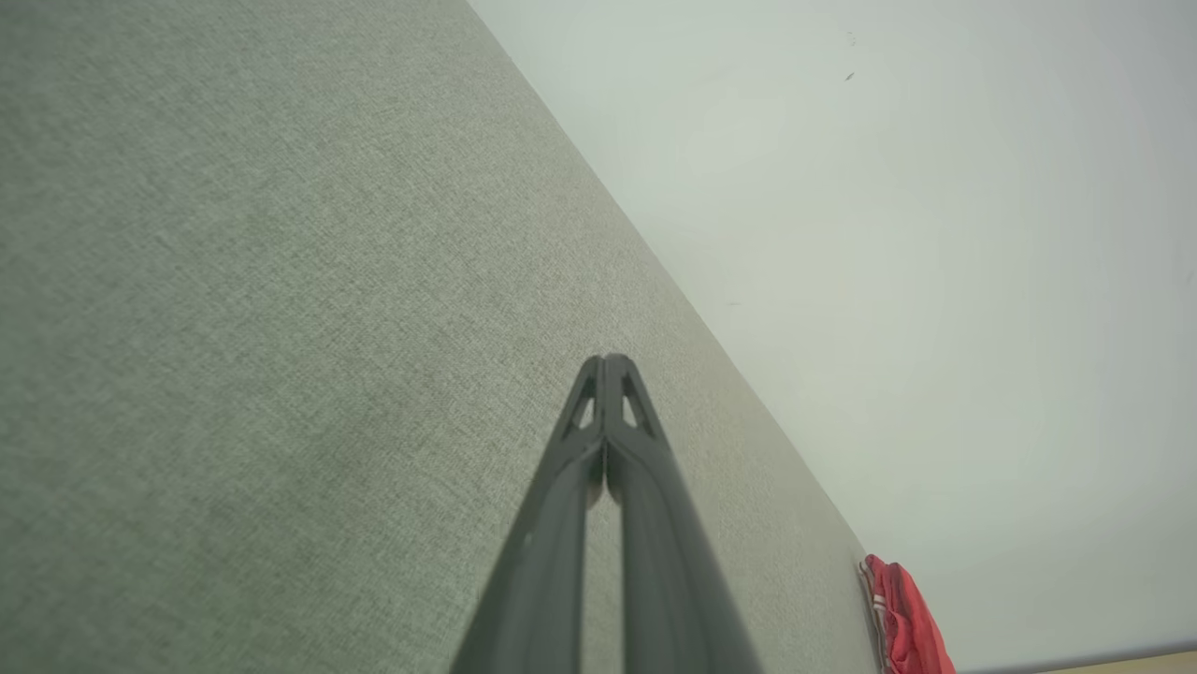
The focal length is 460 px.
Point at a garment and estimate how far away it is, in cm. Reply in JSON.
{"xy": [902, 614], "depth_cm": 52.0}
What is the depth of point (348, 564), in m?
0.148
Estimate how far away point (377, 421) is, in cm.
17.5
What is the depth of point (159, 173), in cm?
15.2
